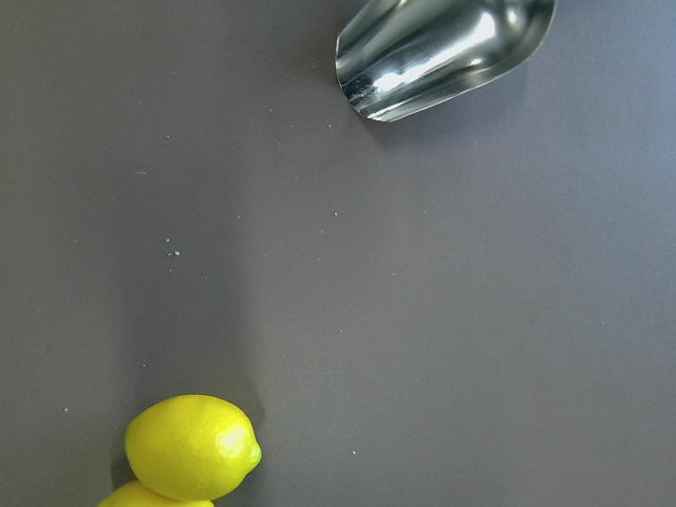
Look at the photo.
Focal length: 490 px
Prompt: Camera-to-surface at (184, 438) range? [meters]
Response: 0.312

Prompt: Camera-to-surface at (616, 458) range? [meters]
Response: 0.377

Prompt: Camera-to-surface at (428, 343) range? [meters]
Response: 0.365

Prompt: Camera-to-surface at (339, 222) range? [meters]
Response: 0.356

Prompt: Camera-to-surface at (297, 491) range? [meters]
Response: 0.370

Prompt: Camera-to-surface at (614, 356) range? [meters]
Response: 0.371

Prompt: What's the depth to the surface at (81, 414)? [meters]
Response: 0.359

